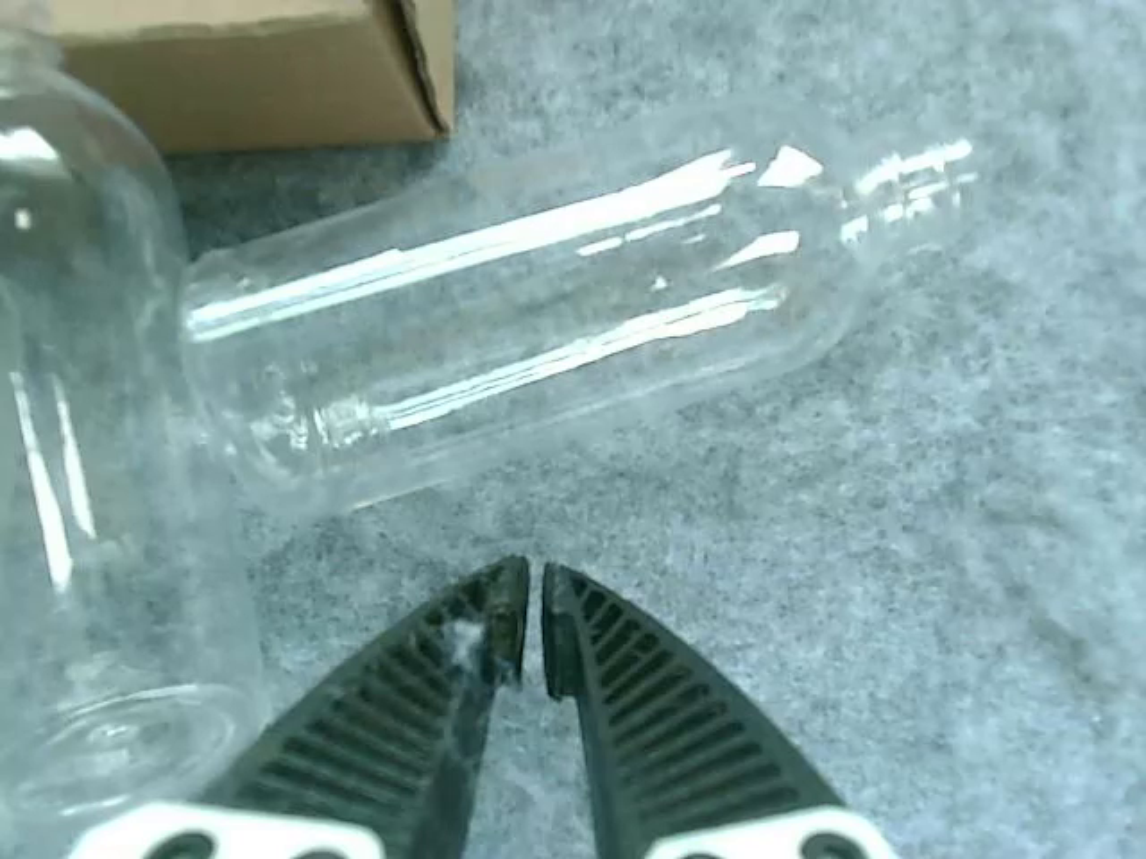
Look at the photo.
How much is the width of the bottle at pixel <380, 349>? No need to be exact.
Just about 5 centimetres.
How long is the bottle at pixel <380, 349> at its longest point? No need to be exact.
It comes to about 14 centimetres.
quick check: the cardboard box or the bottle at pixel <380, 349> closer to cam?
That's the cardboard box.
